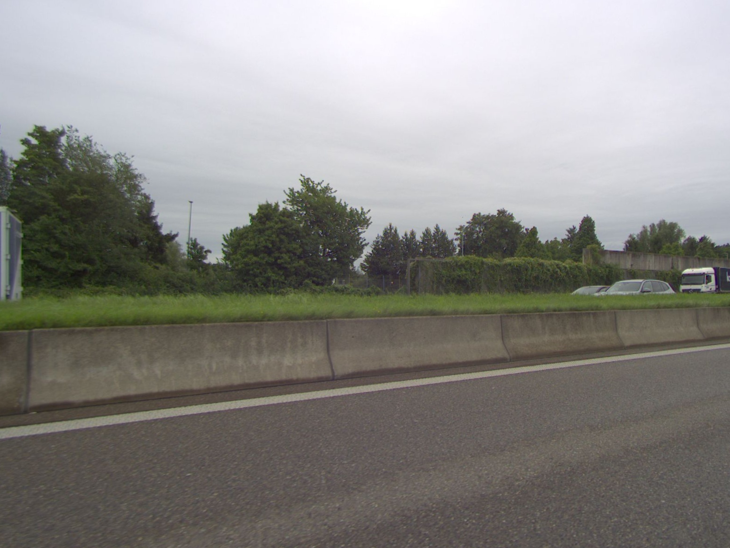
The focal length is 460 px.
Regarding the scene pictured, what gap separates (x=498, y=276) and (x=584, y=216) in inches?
862

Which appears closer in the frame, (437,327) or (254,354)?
(254,354)

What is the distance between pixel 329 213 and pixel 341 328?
35989 millimetres

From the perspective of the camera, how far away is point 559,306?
376 inches

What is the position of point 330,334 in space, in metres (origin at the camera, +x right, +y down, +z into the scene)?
(-0.50, 0.86, 6.75)

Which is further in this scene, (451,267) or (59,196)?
(451,267)

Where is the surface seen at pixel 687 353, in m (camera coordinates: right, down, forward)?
(6.50, 1.54, 9.12)

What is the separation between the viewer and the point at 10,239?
38.4 feet

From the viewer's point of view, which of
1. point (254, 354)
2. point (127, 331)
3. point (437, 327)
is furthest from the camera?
point (437, 327)

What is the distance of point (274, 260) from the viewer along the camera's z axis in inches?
1561

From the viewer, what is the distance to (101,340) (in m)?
5.32

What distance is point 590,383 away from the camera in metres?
6.36

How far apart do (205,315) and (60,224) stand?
871cm

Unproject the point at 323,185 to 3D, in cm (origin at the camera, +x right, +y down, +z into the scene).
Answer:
(-412, -840, 4534)

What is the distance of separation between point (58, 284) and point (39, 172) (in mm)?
26610

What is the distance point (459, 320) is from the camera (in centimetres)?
794

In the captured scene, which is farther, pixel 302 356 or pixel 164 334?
pixel 302 356

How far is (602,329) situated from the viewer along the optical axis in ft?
32.6

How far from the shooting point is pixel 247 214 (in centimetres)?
3891

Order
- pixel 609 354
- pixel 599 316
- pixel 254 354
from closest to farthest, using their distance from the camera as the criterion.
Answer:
1. pixel 254 354
2. pixel 609 354
3. pixel 599 316

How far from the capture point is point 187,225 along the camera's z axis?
39381 mm

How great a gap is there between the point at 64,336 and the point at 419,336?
4.85 metres

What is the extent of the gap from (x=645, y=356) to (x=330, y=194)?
115 feet
